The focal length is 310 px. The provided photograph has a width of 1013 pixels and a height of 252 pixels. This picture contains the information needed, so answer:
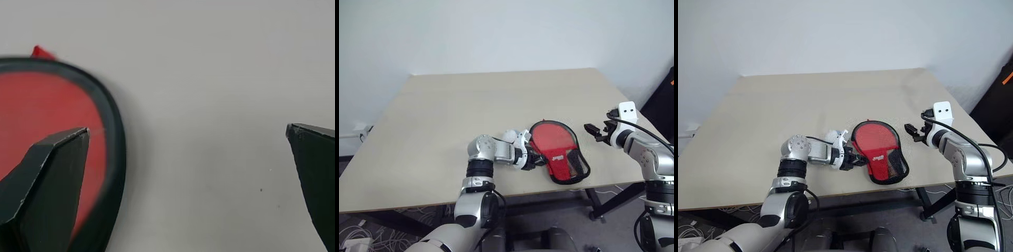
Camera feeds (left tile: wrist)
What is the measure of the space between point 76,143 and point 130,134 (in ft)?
0.32

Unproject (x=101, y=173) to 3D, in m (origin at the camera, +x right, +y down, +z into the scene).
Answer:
(-0.036, 0.026, 0.167)

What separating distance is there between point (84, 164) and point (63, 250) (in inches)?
1.12

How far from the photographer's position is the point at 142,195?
0.17m

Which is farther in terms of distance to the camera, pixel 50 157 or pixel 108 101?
pixel 108 101

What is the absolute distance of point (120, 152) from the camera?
0.568ft

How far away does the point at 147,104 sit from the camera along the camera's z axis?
0.20 meters

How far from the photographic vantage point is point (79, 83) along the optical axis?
0.21 m

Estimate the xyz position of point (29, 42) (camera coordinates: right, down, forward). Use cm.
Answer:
(-10.8, -6.6, 23.0)

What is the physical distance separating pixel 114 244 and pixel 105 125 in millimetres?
67

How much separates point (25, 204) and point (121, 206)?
0.357 ft

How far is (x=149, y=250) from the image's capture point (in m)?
0.15

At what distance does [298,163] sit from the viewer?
0.10 m

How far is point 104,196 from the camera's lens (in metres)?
0.16

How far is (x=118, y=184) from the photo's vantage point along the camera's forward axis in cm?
16.6

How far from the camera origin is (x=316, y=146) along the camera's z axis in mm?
88

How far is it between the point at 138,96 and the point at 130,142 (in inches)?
1.33

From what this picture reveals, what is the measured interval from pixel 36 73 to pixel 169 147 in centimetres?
11.1

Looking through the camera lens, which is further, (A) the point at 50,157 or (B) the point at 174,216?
(B) the point at 174,216

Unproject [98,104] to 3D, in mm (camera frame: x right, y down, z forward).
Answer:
(-44, -14, 192)
